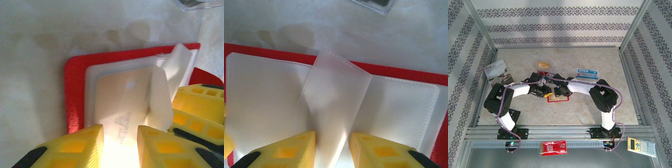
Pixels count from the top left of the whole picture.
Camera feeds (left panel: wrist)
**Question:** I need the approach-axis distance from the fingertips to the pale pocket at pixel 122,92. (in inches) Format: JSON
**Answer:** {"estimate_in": 0.6}

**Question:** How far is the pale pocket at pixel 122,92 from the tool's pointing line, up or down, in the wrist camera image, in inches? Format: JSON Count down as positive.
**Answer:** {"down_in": -0.8}

